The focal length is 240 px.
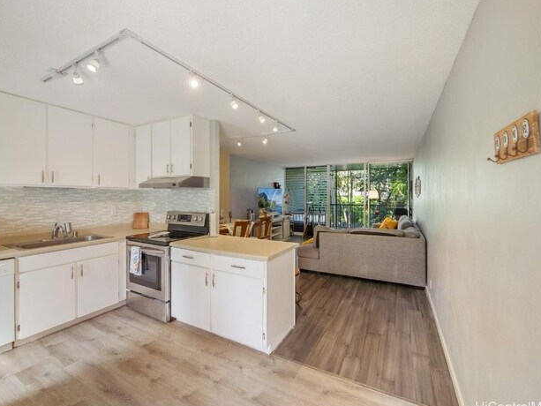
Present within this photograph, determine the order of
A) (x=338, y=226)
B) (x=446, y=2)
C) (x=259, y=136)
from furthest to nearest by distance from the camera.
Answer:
1. (x=338, y=226)
2. (x=259, y=136)
3. (x=446, y=2)

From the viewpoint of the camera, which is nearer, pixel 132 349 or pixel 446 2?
pixel 446 2

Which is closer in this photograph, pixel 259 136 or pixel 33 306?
pixel 33 306

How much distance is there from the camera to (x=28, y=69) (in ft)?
6.14

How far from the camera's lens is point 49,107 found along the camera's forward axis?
257 centimetres

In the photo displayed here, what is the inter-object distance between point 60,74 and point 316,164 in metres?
6.74

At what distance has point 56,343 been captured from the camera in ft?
7.43

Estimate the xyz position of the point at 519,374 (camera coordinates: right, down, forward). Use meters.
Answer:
(0.91, 0.62, 0.85)

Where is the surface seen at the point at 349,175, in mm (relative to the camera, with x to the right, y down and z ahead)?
(2712, -949, 7937)

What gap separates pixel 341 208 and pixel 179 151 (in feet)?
20.5

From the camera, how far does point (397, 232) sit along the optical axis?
3.66 meters

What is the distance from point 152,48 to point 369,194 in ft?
22.7

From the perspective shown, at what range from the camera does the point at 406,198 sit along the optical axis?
716 cm

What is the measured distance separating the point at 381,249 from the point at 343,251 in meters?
0.58

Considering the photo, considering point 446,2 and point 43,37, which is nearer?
point 446,2

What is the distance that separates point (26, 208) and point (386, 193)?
25.9ft

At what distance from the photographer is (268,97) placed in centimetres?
236

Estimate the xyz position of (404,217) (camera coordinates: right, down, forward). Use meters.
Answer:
(3.16, 0.34, 5.47)

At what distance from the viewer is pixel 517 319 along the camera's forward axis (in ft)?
2.80

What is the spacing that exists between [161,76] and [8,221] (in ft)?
7.79

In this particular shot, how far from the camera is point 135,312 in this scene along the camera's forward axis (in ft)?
9.40

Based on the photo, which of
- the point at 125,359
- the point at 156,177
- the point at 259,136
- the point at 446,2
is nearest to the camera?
the point at 446,2

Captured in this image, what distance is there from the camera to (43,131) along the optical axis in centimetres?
254
